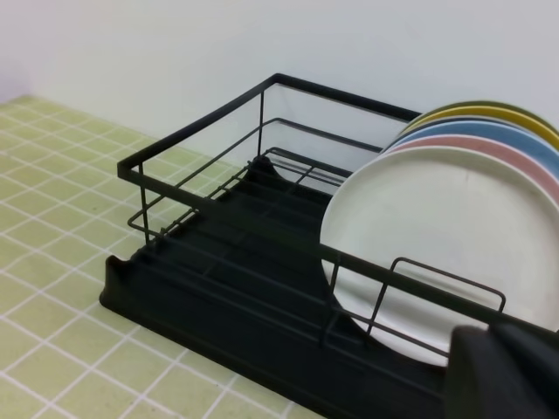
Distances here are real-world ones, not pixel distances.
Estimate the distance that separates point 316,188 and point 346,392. Somewhere around 30.2 centimeters.
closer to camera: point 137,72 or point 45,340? Point 45,340 is the nearer one.
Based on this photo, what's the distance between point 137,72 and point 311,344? Straight line: 46.4 centimeters.
